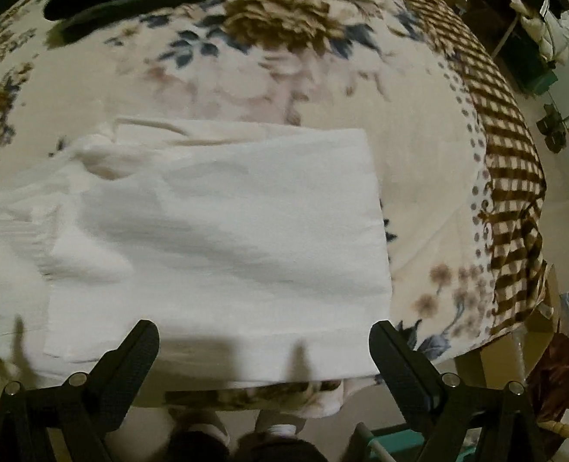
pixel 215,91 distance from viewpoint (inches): 8.9
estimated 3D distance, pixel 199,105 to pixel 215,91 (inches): 0.9
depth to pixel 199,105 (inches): 8.6
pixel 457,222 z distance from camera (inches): 9.6
